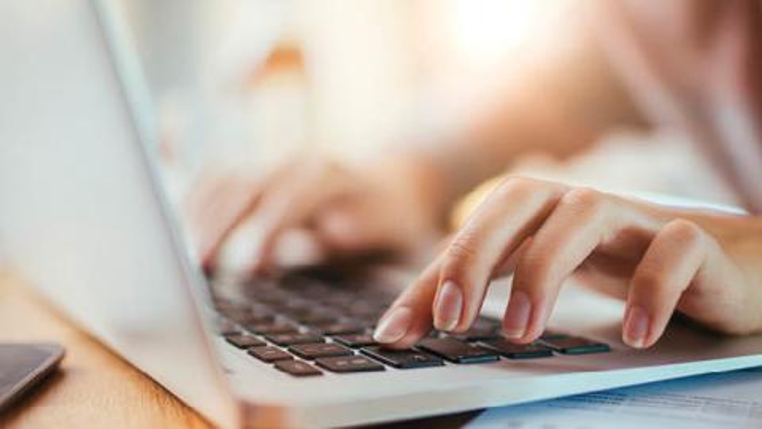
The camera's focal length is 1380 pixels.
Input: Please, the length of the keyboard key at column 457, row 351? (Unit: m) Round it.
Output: 0.02 meters
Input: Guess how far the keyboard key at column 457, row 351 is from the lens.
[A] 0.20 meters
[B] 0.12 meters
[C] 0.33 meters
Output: [C] 0.33 meters
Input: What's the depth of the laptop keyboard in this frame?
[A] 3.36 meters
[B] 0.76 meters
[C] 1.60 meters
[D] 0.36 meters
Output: [D] 0.36 meters
